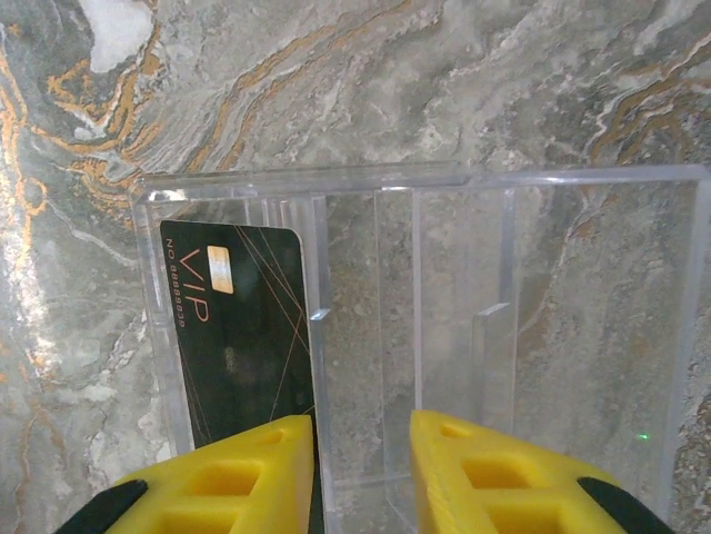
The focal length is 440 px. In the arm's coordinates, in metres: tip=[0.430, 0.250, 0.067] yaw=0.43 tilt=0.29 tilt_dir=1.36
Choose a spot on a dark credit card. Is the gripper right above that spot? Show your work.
Dark credit card: pixel (239, 334)
Going straight down, the gripper lands at: (334, 348)
Error right in the picture ≈ -0.025 m
Error up in the picture ≈ 0.022 m
Picture right, in the arm's axes = (cos(yaw), sin(yaw)) = (cos(0.43), sin(0.43)) = (0.909, 0.417)
Picture up, in the arm's axes = (-sin(yaw), cos(yaw)) = (-0.417, 0.909)
Move = error right * picture right + error up * picture up = -0.025 * (0.909, 0.417) + 0.022 * (-0.417, 0.909) = (-0.032, 0.010) m
Goal = tip + move = (0.430, 0.250) + (-0.032, 0.010) = (0.398, 0.260) m
Length of the move = sqrt((-0.032)^2 + 0.010^2) = 0.034 m
Lined up (within 0.02 m)? 0.034 >= 0.02, so no
